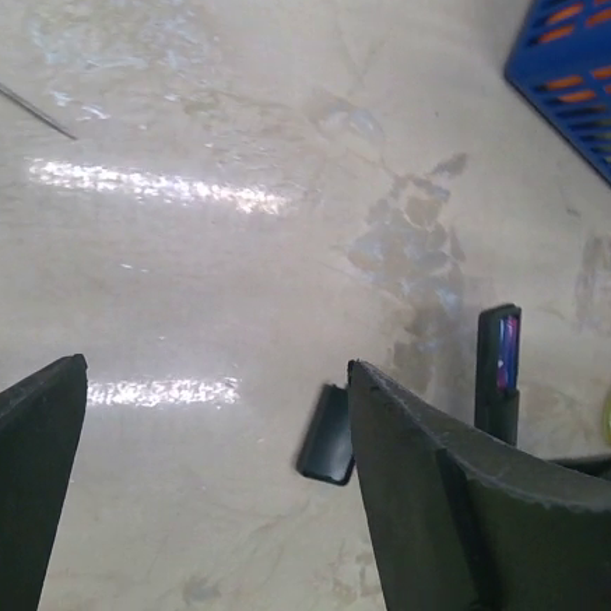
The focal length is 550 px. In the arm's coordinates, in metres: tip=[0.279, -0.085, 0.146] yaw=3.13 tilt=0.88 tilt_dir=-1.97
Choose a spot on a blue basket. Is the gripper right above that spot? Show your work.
Blue basket: pixel (594, 62)
Spot straight below the gripper: (112, 316)
Error right in the picture ≈ 0.266 m
Error up in the picture ≈ 0.144 m
Picture right, in the arm's axes = (cos(yaw), sin(yaw)) = (cos(3.13), sin(3.13)) = (-1.000, 0.012)
Picture up, in the arm's axes = (-sin(yaw), cos(yaw)) = (-0.012, -1.000)
Move = error right × picture right + error up × picture up = 0.266 × (-1.000, 0.012) + 0.144 × (-0.012, -1.000) = (-0.268, -0.141) m
Goal = tip + move = (0.279, -0.085) + (-0.268, -0.141) = (0.011, -0.226) m
Length of the move = √((-0.268)² + (-0.141)²) = 0.303 m
Lined up (within 0.02 m)? 0.303 ≥ 0.02, so no
